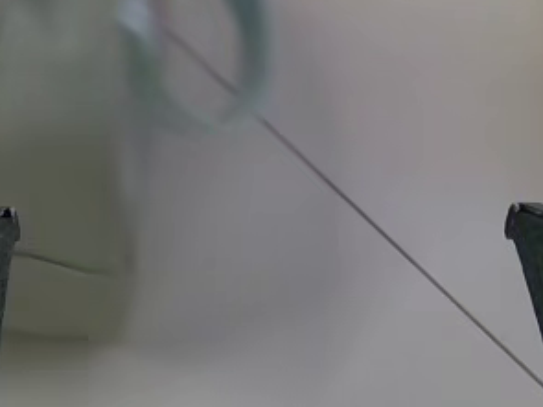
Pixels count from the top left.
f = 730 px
Input: Estimate the real-world distance between point (532, 238) and point (328, 218).
[A] 31 centimeters [B] 15 centimeters [C] 10 centimeters [D] 21 centimeters
Output: [D]
Input: Tell me the distance between the camera and point (404, 275).
[A] 8 centimeters [B] 4 centimeters [C] 15 centimeters [D] 30 centimeters
Output: [D]
Input: What's the spatial distance between point (311, 186) and point (411, 297)?
[A] 6 centimeters [B] 2 centimeters [C] 4 centimeters
Output: [A]
Input: Say the depth of point (532, 238).
[A] 10 centimeters [B] 6 centimeters
Output: [A]
Input: Next, the distance between point (404, 275) and point (28, 39).
[A] 18 centimeters [B] 32 centimeters
Output: [A]
Input: Point (387, 214) and point (28, 39): which one is nearer to the camera?
[A] point (387, 214) [B] point (28, 39)
Output: [B]
Input: how far away is point (328, 218) from the camera in this shot
[A] 54 centimeters [B] 31 centimeters
Output: [B]
